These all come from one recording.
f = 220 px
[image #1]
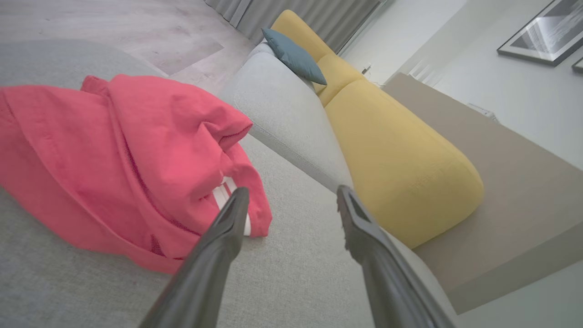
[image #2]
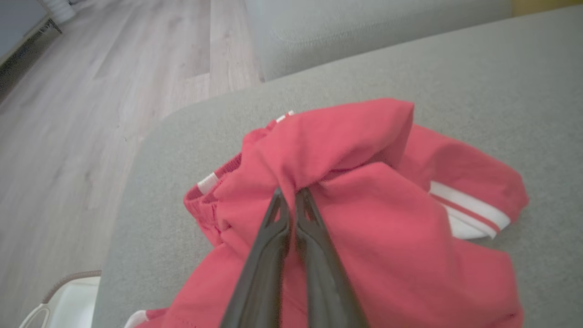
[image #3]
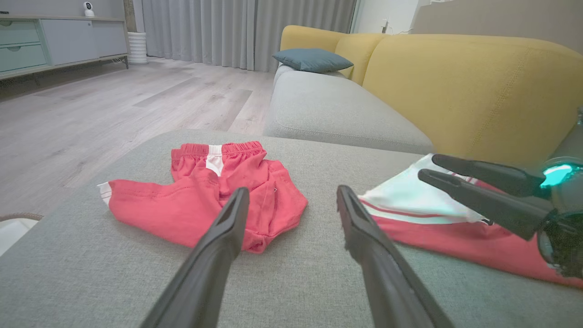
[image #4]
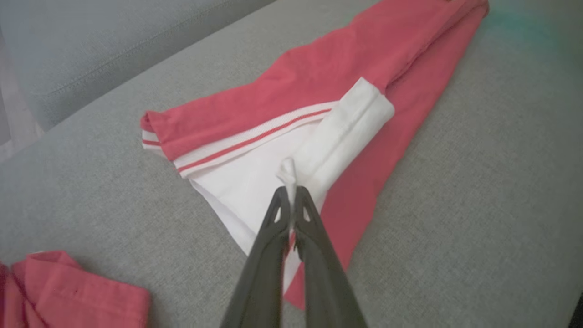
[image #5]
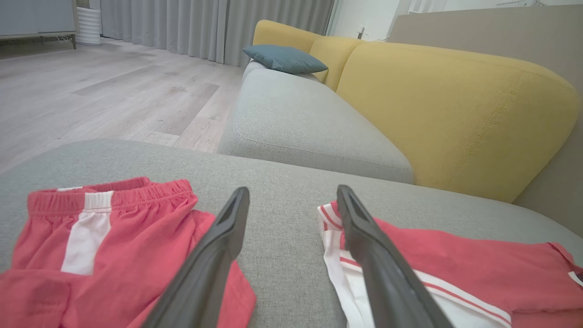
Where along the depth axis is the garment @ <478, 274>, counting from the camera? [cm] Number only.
20.8

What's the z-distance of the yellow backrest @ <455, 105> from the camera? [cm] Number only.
59.4

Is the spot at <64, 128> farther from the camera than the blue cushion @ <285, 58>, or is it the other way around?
blue cushion @ <285, 58>

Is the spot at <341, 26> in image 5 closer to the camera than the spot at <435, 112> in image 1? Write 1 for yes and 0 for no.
0

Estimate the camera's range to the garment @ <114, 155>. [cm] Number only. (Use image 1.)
15.4

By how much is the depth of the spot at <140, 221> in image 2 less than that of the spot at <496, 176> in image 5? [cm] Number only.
34.6

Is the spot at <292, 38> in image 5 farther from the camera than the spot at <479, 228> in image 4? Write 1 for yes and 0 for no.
1

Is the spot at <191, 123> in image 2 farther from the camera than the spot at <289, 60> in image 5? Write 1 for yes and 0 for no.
0

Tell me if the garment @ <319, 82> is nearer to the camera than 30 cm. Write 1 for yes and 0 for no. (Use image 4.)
1

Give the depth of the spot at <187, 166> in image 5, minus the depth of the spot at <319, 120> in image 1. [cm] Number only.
-71.9

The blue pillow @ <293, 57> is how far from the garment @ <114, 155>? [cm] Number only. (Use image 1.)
162.0

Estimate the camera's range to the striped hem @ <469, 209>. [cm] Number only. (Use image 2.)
13.8

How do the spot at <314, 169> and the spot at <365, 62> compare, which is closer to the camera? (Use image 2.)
spot at <314, 169>

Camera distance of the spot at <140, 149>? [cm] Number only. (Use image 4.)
19.9

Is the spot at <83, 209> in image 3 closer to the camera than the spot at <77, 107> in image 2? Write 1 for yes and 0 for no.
1

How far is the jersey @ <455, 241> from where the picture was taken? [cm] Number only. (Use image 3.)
24.9

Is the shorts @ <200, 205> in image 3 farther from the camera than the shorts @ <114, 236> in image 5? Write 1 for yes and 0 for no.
1

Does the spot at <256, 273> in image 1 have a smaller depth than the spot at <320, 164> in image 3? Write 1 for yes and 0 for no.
1

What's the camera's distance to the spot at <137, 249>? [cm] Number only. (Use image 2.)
21.8

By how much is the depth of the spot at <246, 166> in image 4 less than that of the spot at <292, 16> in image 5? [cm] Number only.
290.6

